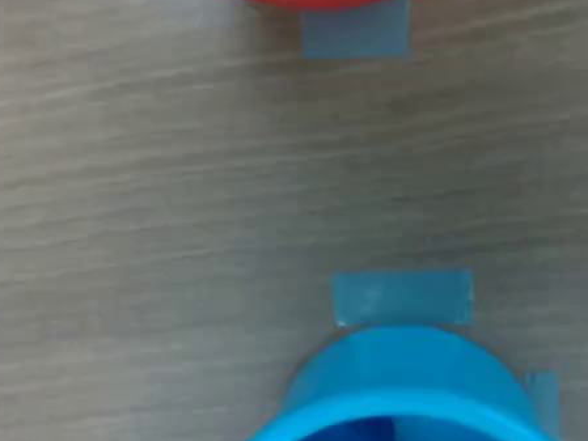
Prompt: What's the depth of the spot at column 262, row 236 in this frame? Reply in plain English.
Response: The photo places the spot at column 262, row 236 at a depth of 0.250 m.

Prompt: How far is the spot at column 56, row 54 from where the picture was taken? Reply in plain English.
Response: In camera coordinates, the spot at column 56, row 54 has a depth of 0.248 m.

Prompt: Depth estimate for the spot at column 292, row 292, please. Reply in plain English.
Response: The spot at column 292, row 292 has a depth from the camera of 0.253 m.

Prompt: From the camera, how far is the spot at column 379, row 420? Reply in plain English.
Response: The spot at column 379, row 420 sits 0.244 m from the camera.

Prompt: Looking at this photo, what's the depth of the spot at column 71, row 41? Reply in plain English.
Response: The spot at column 71, row 41 appears at a camera distance of 0.246 m.

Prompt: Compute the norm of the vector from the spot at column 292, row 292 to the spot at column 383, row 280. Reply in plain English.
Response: Between the spot at column 292, row 292 and the spot at column 383, row 280, the distance is 0.029 m.

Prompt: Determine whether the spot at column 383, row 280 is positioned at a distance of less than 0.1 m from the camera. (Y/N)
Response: N

